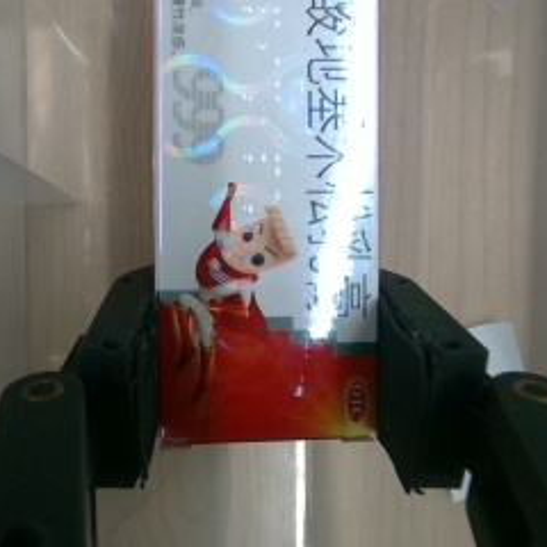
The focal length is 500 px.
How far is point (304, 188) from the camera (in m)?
0.089
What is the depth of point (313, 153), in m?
0.089
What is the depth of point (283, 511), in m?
0.160
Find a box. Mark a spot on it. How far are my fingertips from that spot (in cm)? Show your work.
Where the fingertips would meet: pixel (257, 302), depth ≈ 11.2 cm
Box: pixel (267, 140), depth ≈ 8.9 cm
Ahead = object depth − fingertip depth = 8.9 − 11.2 = -2.3 cm
Right of the fingertips ≈ 0.0 cm
Down from the fingertips ≈ -3.0 cm
Total distance = √(ahead² + right² + down²) = √((-2.3)² + 0.0² + (-3.0)²) = 3.8 cm
